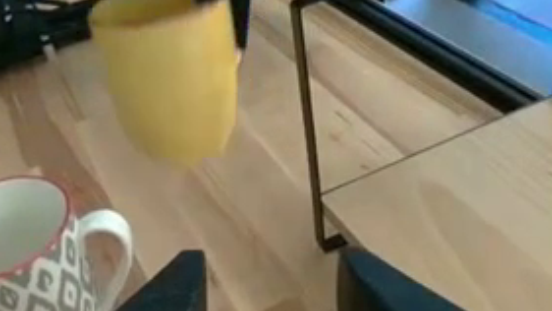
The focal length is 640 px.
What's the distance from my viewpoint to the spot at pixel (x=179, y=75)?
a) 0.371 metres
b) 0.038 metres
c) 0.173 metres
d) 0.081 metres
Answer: a
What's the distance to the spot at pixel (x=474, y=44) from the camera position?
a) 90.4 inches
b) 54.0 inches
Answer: a
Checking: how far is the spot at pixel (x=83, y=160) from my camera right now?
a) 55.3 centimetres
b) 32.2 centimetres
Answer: a
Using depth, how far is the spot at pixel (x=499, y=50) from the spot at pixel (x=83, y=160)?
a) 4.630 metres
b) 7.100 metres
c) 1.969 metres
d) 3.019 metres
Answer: c
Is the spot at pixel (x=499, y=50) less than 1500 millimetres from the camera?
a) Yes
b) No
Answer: b
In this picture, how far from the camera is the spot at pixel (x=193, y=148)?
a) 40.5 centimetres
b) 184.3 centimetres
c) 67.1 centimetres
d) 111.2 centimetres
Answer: a
